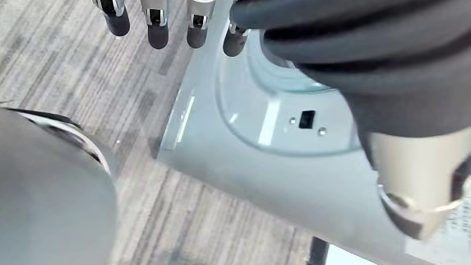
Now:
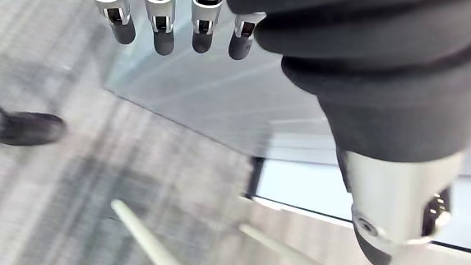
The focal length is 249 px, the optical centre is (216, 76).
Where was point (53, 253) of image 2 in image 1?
out of view
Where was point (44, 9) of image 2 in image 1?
[97, 84]
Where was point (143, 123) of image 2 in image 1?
[196, 193]
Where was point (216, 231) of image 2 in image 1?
out of view
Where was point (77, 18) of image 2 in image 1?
[128, 88]
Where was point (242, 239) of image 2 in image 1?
out of view
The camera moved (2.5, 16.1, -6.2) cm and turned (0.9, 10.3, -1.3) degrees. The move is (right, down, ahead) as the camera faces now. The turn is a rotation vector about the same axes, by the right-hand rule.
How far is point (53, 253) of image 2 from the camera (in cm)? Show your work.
Match in image 1: out of view, so can't triangulate
Depth ≈ 49.2 cm
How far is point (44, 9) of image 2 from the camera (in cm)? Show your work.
Match in image 1: (97, 84)
Lens distortion: small
Corrected for the turn = (97, 84) rotated by (-0.9, -10.3, 1.3) degrees = (36, 85)
Disparity in y = 85 − 9 = 76 px
Pixels from centre = 85 − 76 = 9 px
Depth = (focal length × move down − pixels from centre × move ahead) / disparity = (249 × 16.1 − 9 × (-6.2)) / 76 = (4008.9 − (-55.8)) / 76 = 4064.7 / 76 = 53.5 cm
